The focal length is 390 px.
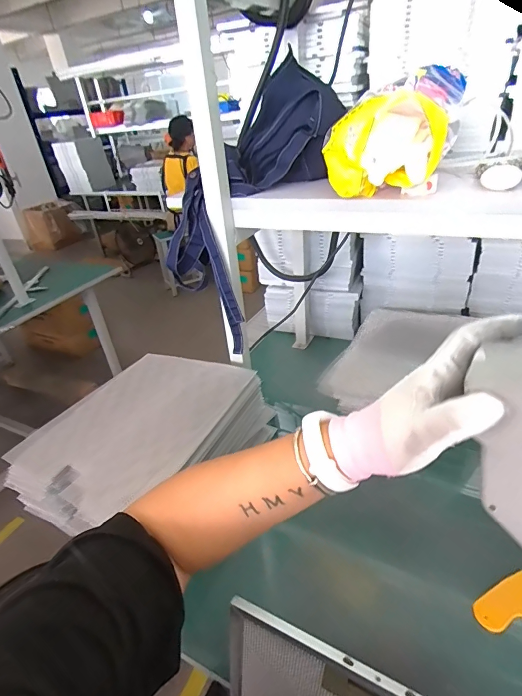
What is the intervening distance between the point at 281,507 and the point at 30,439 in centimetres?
52.3

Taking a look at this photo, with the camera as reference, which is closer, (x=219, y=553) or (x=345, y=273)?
(x=219, y=553)

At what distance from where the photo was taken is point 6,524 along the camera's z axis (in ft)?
4.775

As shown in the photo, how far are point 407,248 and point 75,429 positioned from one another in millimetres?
833

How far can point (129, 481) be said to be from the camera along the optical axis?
0.559 metres

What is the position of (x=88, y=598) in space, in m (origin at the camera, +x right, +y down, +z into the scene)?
(-0.123, 0.179, 0.274)

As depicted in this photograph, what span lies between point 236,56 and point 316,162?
1.214 feet

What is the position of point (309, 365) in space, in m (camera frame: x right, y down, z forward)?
(0.143, 0.051, 1.149)

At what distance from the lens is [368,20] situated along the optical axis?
2.514ft

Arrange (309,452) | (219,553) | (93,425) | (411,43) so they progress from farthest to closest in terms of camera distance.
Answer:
(411,43)
(93,425)
(219,553)
(309,452)

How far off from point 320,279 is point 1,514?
4.812 ft

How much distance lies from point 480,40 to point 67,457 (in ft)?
3.340

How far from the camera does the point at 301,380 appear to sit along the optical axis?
115.4 cm

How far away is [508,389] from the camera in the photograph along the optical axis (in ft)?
0.737

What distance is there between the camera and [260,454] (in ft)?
1.141

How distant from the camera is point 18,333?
2328 mm

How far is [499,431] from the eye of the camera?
238 millimetres

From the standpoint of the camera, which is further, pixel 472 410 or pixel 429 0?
pixel 429 0

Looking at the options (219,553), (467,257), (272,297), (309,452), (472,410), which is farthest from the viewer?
(272,297)

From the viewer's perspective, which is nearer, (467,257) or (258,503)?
(258,503)

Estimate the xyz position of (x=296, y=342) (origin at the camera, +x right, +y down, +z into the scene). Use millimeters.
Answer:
(98, -14, 1081)

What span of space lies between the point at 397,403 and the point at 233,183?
0.475 m

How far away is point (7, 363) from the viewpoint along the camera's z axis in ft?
7.949
